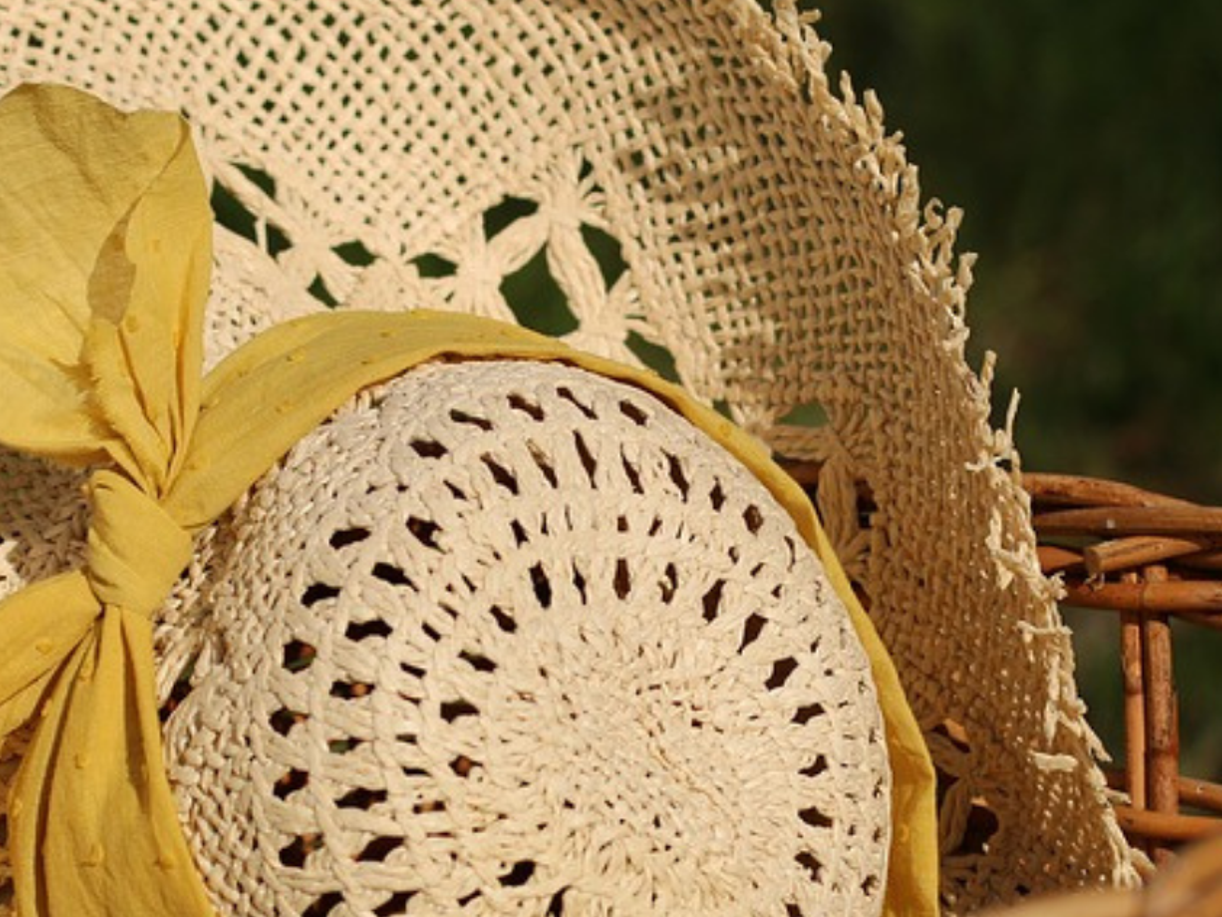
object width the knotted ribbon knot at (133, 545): 1 inch
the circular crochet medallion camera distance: 34 inches
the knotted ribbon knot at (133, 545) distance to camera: 35 inches
